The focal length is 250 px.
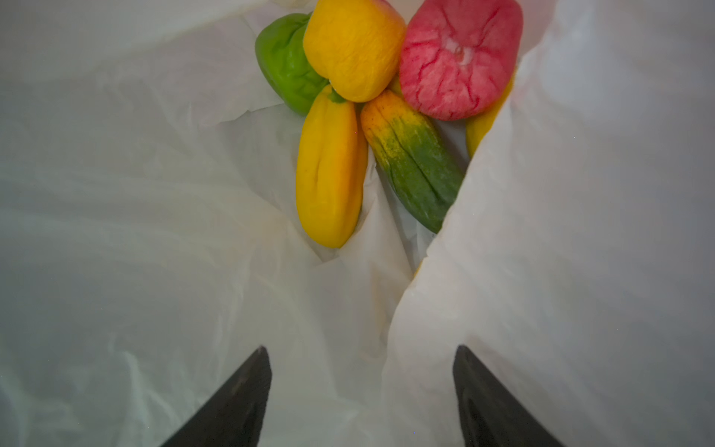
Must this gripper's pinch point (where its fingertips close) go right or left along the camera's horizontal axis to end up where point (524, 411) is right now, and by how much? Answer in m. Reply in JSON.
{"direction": "right", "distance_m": 0.043}

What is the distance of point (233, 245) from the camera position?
0.231 meters

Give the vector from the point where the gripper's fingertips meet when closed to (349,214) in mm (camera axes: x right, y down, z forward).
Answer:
(-6, -53, 96)

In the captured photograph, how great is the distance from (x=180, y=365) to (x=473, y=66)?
0.973 feet

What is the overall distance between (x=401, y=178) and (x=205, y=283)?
19.4 centimetres

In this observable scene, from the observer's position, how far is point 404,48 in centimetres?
15.5

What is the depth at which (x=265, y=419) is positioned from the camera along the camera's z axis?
0.187 m

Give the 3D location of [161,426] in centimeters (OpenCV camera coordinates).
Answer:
(-15.6, 15.3, 19.7)

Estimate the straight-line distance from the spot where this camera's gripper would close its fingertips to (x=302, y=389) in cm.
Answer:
12.5

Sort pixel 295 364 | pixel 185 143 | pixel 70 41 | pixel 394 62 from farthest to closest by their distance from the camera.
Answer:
pixel 70 41 > pixel 185 143 > pixel 295 364 > pixel 394 62

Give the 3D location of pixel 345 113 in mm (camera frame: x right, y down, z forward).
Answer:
(-10, -69, 176)

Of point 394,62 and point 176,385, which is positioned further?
point 176,385

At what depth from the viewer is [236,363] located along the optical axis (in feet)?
0.663

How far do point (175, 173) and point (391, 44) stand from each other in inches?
9.86

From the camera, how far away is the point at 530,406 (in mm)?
107

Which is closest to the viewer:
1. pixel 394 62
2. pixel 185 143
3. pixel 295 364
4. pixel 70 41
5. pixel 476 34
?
pixel 476 34

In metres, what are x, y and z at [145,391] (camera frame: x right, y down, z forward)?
(-0.177, 0.134, 0.206)

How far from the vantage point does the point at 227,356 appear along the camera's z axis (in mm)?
204

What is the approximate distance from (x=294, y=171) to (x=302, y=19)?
0.113 m

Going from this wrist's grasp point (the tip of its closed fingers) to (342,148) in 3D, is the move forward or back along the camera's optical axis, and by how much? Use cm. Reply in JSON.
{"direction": "forward", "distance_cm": 8.1}

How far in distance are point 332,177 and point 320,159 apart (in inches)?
0.63

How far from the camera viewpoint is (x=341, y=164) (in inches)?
6.93

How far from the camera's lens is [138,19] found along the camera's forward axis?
32.0cm

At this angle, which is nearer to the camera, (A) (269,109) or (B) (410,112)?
(B) (410,112)

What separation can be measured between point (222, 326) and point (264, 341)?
0.041 m

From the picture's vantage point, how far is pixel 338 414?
0.179m

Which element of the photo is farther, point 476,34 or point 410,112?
point 410,112
